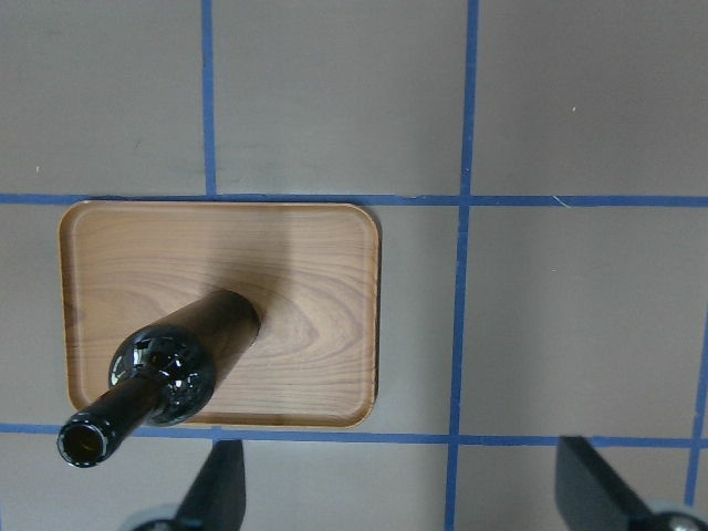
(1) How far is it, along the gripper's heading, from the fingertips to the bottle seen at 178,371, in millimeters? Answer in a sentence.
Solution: Looking down the gripper's axis, the fingertips are behind the bottle seen at 178,371 by 176 millimeters.
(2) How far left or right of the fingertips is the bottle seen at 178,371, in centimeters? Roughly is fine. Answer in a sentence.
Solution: The left/right gap between the gripper fingers and the bottle seen at 178,371 measures 13 centimeters to the left.
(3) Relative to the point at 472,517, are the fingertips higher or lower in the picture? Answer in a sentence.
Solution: The fingertips are higher in the picture.
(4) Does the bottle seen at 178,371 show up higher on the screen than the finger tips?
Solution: Yes.
